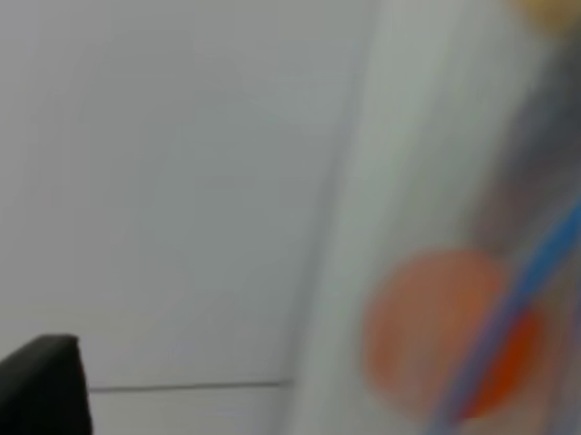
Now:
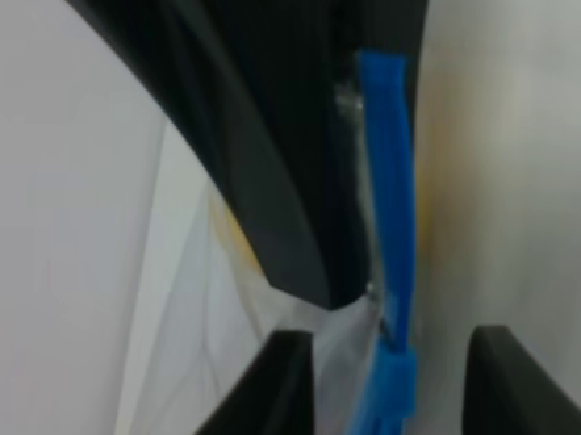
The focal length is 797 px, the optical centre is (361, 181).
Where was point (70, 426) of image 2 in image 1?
[295, 238]
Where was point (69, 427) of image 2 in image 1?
[294, 239]
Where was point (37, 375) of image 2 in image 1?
[270, 192]
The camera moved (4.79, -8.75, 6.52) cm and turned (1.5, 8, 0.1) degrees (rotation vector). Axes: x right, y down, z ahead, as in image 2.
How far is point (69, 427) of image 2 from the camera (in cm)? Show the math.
In image 1: (294, 239)
Lens distortion: small
Without the rotation = (294, 239) rotated by (-1.5, -8, -0.1) degrees = (180, 262)
Shift in y = 262 - 427 = -165 px
Pixels from centre = 262 - 181 = 81 px
Depth = (focal length × move down - pixels from centre × move ahead) / shift = (797 × (-8.75) - 81 × 6.52) / (-165) = (-6973.75 - 528.12) / (-165) = -7501.87 / (-165) = 45.5 cm
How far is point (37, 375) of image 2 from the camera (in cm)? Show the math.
In image 1: (270, 192)
Lens distortion: small
Without the rotation = (270, 192) rotated by (-1.5, -8, -0.1) degrees = (155, 214)
Shift in y = 214 - 375 = -161 px
Pixels from centre = 214 - 181 = 33 px
Depth = (focal length × move down - pixels from centre × move ahead) / shift = (797 × (-8.75) - 33 × 6.52) / (-161) = (-6973.75 - 215.16) / (-161) = -7188.91 / (-161) = 44.7 cm
